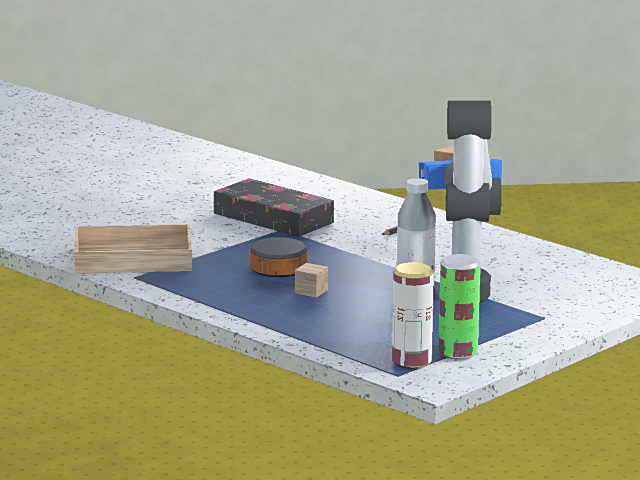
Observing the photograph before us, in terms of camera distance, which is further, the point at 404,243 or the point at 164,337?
the point at 164,337

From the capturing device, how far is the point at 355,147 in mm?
6756

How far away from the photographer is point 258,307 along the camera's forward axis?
360.3 centimetres

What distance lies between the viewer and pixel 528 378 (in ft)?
11.213

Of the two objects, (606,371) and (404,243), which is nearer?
(404,243)

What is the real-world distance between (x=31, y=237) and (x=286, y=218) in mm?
389

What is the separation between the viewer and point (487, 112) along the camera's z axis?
3.553 meters

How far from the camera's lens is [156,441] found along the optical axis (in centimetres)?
523.3

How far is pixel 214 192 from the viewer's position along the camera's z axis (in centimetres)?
397.5

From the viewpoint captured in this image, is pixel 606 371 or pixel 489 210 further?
pixel 606 371

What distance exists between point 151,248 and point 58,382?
175.4 centimetres

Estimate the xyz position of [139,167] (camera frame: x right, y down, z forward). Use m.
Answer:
(-0.298, -0.120, 4.216)

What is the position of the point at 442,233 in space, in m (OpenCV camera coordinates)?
(0.188, -0.010, 3.913)

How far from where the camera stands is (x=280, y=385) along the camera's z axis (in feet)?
18.101

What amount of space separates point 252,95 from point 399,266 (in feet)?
10.962

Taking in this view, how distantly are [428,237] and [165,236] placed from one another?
0.440 m

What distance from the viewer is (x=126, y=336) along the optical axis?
5.783m
